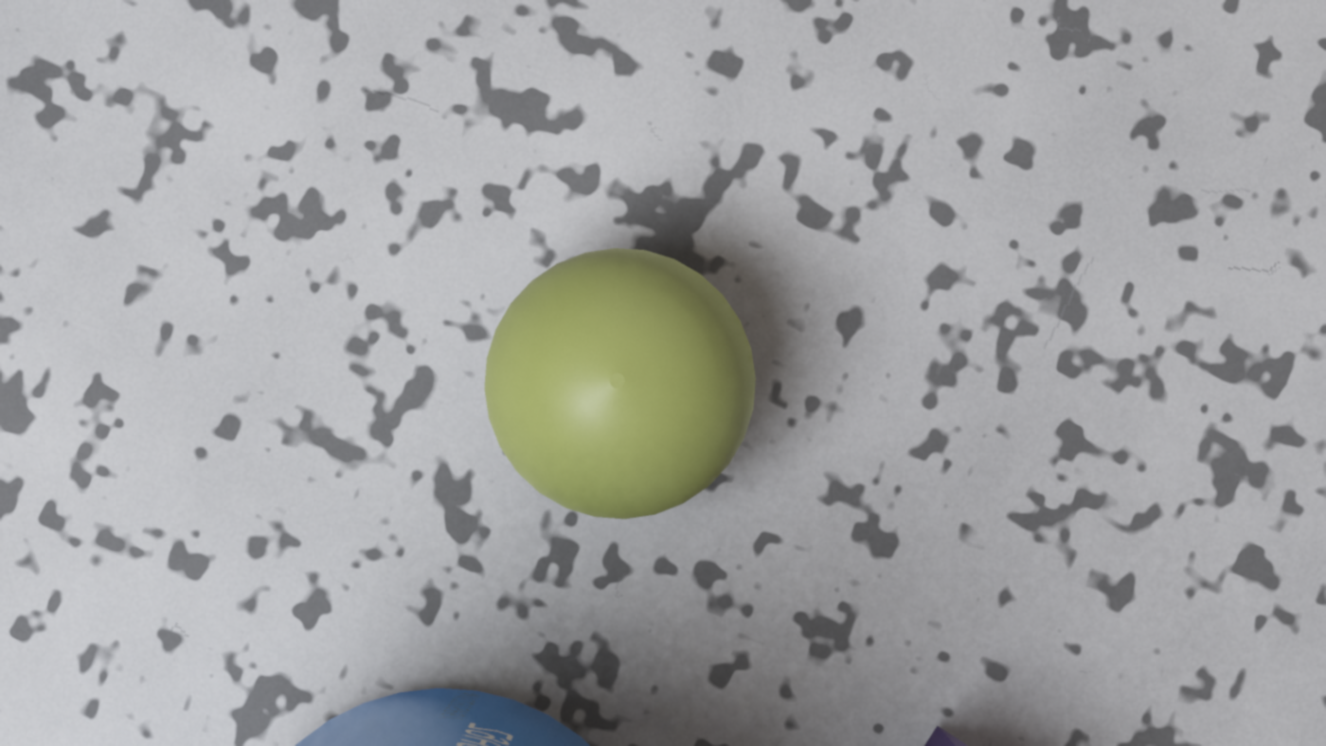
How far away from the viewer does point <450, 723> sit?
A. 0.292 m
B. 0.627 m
A.
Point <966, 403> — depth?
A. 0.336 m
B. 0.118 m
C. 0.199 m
A.
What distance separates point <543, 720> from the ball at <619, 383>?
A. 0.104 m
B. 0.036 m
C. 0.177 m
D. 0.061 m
D.
